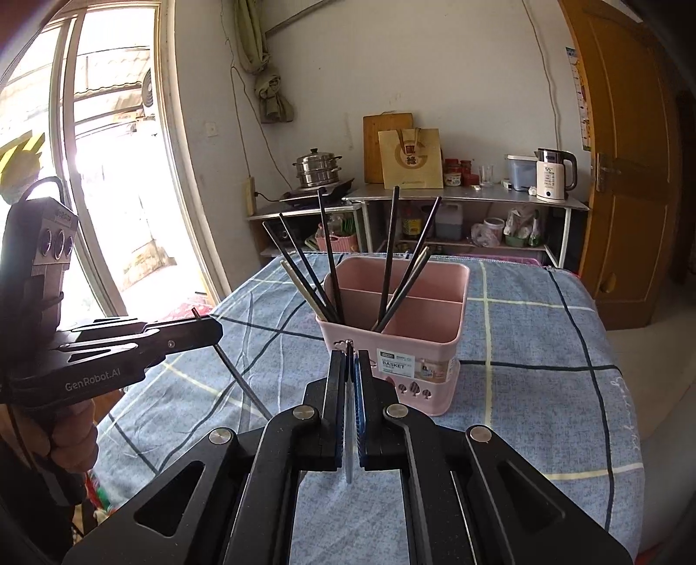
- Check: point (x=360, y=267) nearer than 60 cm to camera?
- yes
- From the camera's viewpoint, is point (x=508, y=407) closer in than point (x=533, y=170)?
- yes
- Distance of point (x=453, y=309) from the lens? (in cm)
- 24.1 cm
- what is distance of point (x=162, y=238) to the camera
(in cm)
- 309.2 cm
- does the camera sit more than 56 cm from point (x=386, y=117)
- yes
